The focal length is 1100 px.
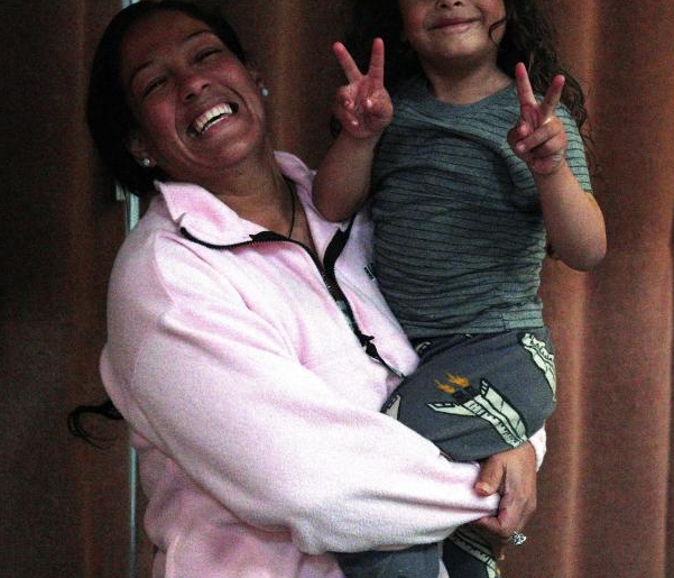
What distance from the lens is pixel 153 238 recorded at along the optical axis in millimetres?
1294

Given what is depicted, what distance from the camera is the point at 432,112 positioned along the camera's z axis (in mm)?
1430

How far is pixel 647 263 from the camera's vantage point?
2114 millimetres

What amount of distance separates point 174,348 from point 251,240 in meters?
0.18

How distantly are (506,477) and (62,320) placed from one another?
0.71 meters

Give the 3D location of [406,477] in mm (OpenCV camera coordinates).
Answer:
(77, 207, 1212)

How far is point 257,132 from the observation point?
1399mm

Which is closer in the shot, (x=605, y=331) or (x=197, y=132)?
(x=197, y=132)

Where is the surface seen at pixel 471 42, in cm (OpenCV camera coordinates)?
(17, -31, 139)

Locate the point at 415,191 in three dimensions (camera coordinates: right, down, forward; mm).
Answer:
(103, -128, 1437)

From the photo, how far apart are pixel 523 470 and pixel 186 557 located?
41 cm

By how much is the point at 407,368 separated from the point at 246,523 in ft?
0.94

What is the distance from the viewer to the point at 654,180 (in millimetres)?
2077

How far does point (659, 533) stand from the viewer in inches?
88.2

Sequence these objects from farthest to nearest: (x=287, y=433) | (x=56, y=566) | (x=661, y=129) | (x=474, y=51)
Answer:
(x=661, y=129) → (x=56, y=566) → (x=474, y=51) → (x=287, y=433)

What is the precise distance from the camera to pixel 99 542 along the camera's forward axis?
1.78 m

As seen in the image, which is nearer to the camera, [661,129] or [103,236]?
[103,236]

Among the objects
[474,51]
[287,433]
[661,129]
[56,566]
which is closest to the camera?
[287,433]

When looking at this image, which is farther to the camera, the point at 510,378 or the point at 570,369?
the point at 570,369

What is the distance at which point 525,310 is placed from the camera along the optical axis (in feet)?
4.77

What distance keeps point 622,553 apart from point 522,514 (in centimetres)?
100

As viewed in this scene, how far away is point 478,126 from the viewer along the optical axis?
1397 mm

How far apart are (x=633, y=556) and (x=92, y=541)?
43.3 inches
